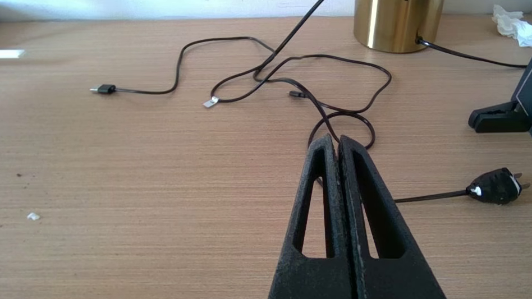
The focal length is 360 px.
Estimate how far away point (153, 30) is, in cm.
55.0
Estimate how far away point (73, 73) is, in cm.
47.4
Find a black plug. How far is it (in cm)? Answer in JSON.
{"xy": [495, 188], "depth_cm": 32.2}
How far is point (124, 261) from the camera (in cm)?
29.3
